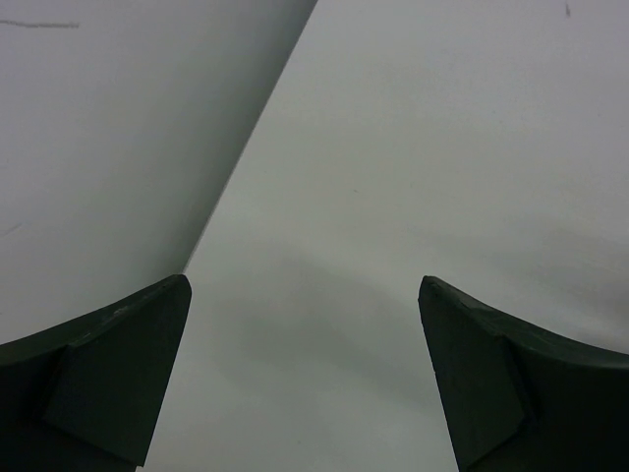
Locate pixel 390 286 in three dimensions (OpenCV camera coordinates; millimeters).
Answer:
(57, 35, 301)

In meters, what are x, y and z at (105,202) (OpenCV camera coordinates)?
(-0.204, -0.038, 0.367)

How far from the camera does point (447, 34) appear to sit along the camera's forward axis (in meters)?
0.34

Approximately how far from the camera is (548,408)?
0.07 metres

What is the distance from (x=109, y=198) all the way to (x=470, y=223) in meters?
0.33

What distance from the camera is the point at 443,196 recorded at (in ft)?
1.00

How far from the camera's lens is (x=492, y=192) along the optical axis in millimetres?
291

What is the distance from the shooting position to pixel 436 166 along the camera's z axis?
0.31m

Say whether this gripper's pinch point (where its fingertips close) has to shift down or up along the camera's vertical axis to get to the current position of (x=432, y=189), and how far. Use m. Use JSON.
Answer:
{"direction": "up", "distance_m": 0.058}

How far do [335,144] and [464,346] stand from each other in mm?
273

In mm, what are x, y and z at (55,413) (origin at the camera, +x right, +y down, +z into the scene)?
(-52, 34, 75)

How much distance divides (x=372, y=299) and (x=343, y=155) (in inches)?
5.13

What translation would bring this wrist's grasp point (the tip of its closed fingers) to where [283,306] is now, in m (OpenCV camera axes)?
(-0.023, 0.039, 0.179)

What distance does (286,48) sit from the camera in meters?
0.48

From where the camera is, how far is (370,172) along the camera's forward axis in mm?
331

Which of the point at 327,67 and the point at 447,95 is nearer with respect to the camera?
the point at 447,95

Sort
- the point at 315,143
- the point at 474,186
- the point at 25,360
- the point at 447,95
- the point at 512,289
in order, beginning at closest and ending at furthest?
the point at 25,360, the point at 512,289, the point at 474,186, the point at 447,95, the point at 315,143

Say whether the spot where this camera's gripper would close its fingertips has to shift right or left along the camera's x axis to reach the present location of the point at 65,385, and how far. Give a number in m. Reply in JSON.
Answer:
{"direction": "left", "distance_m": 0.046}

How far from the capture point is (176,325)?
0.452 ft

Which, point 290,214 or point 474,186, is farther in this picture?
point 290,214

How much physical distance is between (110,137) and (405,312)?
11.90 inches

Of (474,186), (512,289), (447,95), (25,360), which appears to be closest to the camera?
(25,360)

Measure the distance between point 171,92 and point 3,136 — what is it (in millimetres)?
151

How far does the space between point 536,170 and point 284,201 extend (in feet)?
0.68

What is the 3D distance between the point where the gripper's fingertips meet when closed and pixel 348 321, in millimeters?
166

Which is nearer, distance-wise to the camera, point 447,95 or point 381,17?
point 447,95

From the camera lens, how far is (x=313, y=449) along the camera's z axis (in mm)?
290
